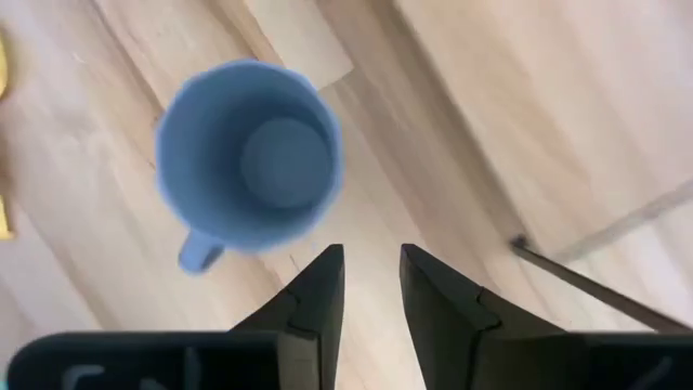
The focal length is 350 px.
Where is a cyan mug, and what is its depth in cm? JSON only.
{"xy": [249, 134], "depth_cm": 25.7}
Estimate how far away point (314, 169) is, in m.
0.260
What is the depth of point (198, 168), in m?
0.194
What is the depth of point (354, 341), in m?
0.267
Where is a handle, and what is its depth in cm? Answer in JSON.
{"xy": [200, 250], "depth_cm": 18.7}
